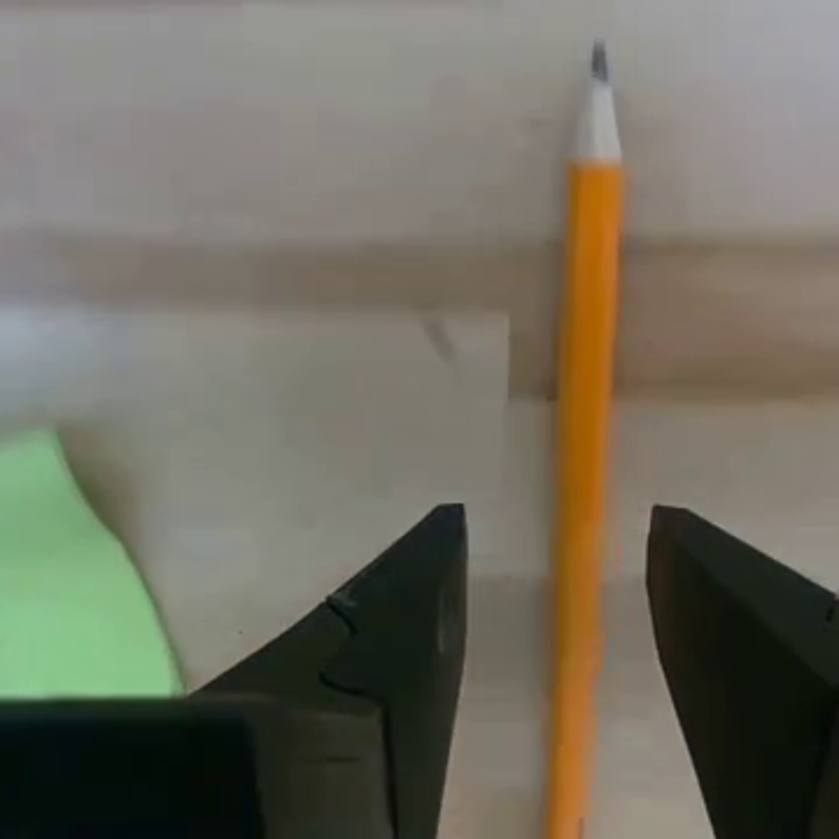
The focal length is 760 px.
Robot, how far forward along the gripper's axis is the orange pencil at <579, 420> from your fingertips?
About 1.8 cm
